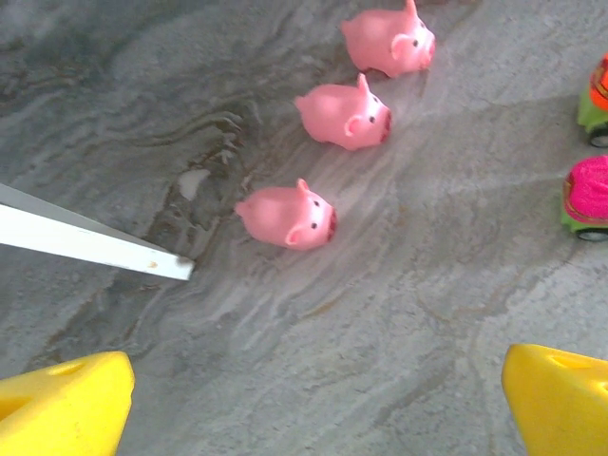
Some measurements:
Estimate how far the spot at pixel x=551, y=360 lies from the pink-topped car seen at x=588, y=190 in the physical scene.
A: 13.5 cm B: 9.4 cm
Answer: B
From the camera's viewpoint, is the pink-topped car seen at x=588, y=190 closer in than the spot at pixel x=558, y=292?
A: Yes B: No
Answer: A
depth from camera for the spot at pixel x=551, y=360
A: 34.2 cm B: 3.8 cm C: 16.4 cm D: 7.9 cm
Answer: D
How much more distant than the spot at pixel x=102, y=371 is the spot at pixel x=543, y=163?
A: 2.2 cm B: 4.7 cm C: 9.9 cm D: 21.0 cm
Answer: C
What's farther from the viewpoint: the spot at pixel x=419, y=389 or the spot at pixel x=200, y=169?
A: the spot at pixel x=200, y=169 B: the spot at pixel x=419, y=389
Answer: A
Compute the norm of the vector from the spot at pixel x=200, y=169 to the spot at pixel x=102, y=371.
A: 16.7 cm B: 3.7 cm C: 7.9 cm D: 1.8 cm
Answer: A
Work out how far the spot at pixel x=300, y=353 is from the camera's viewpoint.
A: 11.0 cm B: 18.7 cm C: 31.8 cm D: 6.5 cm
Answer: B
